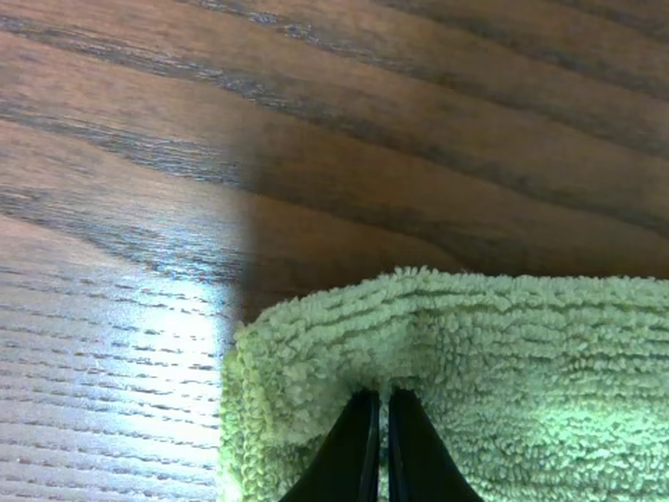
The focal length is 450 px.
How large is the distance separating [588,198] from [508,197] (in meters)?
0.017

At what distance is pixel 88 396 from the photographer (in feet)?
0.324

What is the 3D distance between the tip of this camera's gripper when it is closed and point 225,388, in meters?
0.032

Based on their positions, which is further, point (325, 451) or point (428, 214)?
point (428, 214)

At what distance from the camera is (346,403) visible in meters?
0.092

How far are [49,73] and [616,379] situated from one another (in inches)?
4.85

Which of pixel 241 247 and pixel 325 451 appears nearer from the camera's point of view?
pixel 325 451

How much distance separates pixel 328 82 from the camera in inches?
3.27

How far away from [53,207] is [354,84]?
0.061 m

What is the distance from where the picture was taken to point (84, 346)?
0.316 ft

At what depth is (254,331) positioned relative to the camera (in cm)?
9.1

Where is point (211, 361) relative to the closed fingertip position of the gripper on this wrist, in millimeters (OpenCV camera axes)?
(-34, -11, 2)

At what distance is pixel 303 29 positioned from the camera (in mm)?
81

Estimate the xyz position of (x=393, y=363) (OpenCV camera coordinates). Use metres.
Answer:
(0.012, 0.023, 0.091)

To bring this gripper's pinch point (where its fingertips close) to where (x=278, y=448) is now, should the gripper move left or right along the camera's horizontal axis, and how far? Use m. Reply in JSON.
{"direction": "left", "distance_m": 0.020}

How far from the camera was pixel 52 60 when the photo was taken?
84 millimetres

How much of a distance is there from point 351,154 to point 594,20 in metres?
0.051

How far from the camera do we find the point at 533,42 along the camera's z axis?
80 mm

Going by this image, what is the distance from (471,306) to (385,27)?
0.055 metres

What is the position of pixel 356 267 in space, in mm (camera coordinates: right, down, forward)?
(5, 3, 91)

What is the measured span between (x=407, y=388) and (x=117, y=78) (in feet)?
0.261

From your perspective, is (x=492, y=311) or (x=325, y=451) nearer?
(x=325, y=451)

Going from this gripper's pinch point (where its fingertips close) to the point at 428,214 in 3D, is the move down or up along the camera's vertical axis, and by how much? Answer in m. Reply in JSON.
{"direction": "up", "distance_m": 0.041}

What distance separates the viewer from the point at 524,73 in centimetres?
8.1

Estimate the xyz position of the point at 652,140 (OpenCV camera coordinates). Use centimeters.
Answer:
(6.3, -2.2, 8.3)
